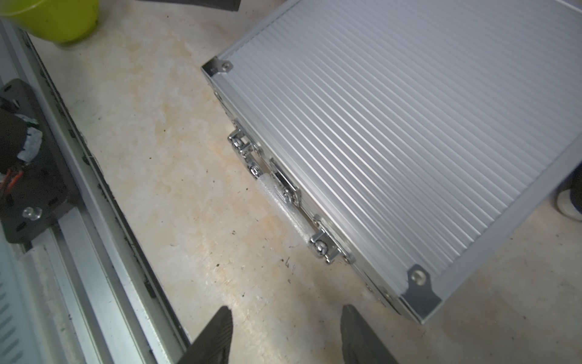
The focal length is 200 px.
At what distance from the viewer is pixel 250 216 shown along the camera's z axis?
0.587ft

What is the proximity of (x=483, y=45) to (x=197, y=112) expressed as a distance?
23.3 cm

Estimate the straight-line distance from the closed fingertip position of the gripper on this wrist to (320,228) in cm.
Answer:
5.6

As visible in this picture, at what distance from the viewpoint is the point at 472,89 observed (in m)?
0.115

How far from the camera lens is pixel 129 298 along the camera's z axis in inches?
6.66

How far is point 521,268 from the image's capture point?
0.472ft

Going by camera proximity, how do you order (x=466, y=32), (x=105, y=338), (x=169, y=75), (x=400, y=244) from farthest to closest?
(x=169, y=75) → (x=105, y=338) → (x=466, y=32) → (x=400, y=244)

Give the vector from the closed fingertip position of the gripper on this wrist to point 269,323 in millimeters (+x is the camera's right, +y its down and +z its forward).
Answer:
(-15, 41, 59)

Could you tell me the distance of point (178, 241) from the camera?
181 mm

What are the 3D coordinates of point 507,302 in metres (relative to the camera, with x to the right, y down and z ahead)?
(0.152, 0.070, 0.140)

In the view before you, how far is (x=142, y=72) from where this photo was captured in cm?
23.9

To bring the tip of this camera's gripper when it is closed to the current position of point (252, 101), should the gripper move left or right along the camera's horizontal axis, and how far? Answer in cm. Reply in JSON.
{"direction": "left", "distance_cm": 2.3}

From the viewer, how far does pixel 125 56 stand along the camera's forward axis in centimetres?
24.7

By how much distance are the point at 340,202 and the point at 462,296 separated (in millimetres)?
121

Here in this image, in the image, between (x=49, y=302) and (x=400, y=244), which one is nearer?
(x=400, y=244)

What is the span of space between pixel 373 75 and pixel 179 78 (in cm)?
21.3

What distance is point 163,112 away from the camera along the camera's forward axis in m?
0.221

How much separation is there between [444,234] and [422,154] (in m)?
0.040

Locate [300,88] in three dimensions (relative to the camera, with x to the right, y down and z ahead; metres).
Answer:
(0.008, -0.062, 0.129)

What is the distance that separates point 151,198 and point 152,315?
9.5cm

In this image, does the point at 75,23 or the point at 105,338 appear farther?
the point at 75,23

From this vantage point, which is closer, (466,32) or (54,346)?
(466,32)

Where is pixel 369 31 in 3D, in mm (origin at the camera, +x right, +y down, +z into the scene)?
(54, -100, 135)

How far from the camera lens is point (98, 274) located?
0.177 meters

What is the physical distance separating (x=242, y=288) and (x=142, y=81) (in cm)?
24.5

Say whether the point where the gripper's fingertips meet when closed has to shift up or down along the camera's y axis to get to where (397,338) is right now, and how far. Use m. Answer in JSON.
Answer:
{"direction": "down", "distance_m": 0.044}

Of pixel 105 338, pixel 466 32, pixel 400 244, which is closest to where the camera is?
pixel 400 244
